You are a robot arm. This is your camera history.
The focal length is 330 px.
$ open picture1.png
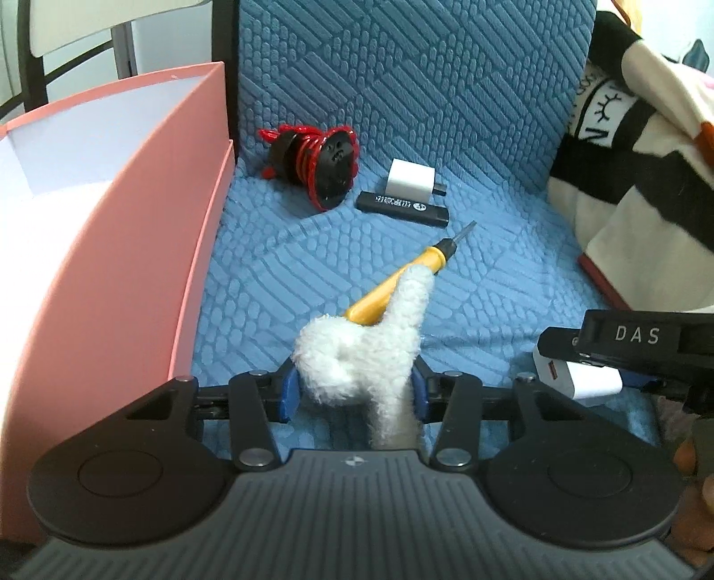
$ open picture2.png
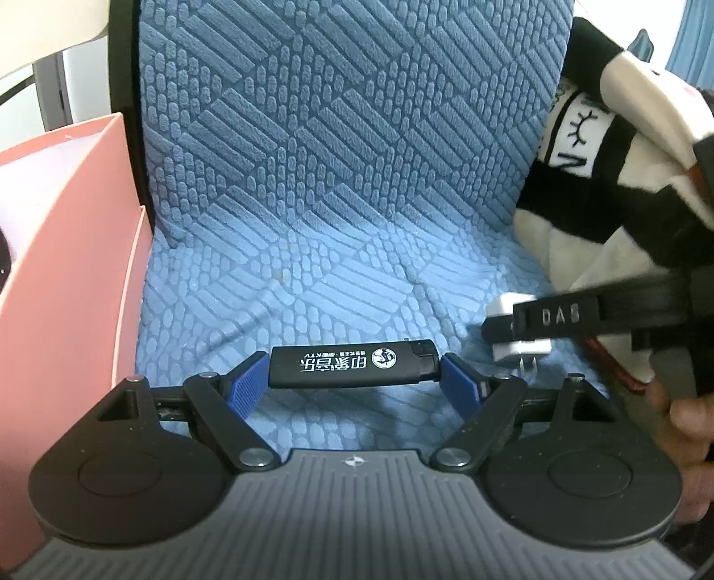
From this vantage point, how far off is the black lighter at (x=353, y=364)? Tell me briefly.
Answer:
Around 15.4 cm.
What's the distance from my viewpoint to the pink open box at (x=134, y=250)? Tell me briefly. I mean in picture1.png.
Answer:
Close to 11.6 cm.
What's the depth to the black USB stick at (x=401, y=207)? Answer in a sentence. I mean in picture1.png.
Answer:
The camera is 29.3 cm from the black USB stick at (x=401, y=207).
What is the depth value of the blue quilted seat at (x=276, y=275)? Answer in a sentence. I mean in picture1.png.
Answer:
The camera is 23.5 cm from the blue quilted seat at (x=276, y=275).
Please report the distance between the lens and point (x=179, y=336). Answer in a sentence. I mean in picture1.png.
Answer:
I'd say 15.9 cm.
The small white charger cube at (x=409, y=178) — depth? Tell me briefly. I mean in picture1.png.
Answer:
Close to 29.7 cm.
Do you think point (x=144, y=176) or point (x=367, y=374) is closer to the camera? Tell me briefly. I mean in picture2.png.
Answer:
Point (x=367, y=374), by the look of it.
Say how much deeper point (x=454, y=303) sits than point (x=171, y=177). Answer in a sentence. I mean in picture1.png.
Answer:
Point (x=454, y=303) is farther by 8.0 cm.
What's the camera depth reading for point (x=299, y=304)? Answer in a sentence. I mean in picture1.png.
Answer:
Point (x=299, y=304) sits about 22.1 cm away.
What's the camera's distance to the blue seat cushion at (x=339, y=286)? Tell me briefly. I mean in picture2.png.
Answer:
Roughly 25.4 cm from the viewpoint.
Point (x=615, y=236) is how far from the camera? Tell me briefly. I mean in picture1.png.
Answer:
Somewhere near 24.3 cm.
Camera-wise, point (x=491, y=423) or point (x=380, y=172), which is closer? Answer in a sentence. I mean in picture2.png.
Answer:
Point (x=491, y=423) is closer to the camera.
